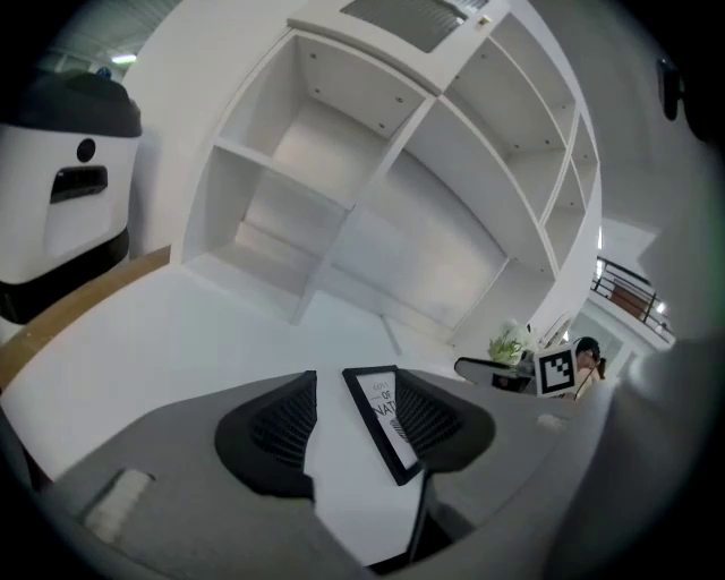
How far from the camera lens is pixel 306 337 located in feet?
1.066

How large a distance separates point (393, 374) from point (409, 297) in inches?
13.65

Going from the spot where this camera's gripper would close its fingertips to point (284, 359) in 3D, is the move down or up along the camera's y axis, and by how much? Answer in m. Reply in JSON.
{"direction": "down", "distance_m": 0.062}

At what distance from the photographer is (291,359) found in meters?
0.257

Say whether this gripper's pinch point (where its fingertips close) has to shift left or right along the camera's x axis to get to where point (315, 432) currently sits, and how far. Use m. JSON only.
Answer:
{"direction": "left", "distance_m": 0.064}

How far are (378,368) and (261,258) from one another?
0.426m

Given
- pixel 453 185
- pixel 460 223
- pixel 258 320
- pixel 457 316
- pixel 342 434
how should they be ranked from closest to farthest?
pixel 342 434
pixel 258 320
pixel 453 185
pixel 460 223
pixel 457 316

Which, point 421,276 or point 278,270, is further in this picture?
point 421,276

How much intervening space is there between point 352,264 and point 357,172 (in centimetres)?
28.0

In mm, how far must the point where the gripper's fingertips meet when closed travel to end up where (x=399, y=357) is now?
379

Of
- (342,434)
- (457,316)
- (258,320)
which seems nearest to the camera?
(342,434)

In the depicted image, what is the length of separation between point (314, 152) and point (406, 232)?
370 millimetres

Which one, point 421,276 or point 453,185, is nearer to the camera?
point 453,185

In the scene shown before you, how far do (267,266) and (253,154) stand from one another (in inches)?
11.65

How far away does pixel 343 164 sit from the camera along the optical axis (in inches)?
16.67

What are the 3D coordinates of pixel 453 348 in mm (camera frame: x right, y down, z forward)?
(438, 285, 720)

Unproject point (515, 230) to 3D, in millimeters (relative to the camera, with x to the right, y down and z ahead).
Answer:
(487, -180, 411)

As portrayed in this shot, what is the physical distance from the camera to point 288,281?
1.427ft

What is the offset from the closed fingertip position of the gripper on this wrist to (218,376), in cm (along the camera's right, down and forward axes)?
(-18.4, 5.7, 5.1)

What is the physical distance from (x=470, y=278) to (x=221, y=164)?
2.828 ft

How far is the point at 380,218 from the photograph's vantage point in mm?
506

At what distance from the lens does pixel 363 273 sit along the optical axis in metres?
0.570

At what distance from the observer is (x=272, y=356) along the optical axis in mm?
240

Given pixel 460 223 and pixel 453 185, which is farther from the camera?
pixel 460 223

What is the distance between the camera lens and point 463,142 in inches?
10.02

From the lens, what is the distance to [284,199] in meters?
0.437

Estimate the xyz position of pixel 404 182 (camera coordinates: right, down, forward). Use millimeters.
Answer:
(138, -324, 470)
